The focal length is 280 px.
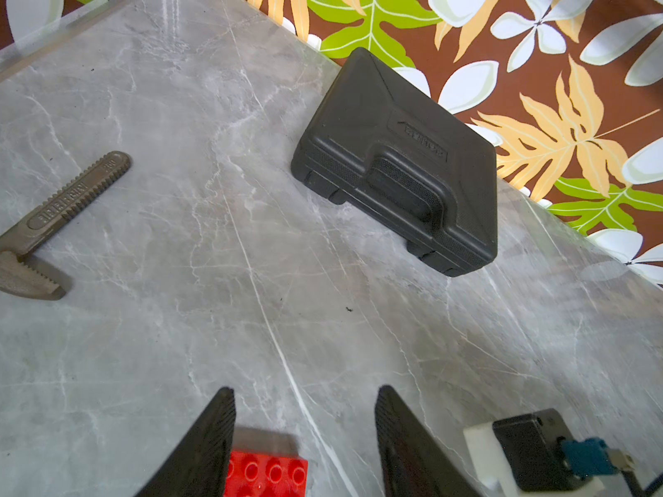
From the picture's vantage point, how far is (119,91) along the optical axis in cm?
24.9

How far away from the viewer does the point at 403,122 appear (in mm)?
324

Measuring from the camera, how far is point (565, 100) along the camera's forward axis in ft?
1.43

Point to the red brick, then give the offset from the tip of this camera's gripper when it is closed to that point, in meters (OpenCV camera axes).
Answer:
[266,473], offset (-0.034, 0.087, 0.084)

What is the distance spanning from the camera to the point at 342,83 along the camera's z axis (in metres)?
0.30

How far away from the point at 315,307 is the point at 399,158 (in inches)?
6.54

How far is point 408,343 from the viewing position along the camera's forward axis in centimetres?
29.3

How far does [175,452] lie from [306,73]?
42.4cm

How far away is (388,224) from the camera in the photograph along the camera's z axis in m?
0.30

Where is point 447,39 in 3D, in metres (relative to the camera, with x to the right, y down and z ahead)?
(0.162, -0.277, 0.409)

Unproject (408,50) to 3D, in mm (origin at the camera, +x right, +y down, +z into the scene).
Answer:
(113, -279, 430)

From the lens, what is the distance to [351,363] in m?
0.26

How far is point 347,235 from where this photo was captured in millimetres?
310

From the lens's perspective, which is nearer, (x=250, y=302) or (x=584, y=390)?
(x=250, y=302)

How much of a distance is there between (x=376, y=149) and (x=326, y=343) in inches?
7.14

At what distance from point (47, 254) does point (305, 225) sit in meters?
0.21

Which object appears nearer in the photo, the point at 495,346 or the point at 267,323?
the point at 267,323

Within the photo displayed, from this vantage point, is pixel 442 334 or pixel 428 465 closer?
pixel 428 465
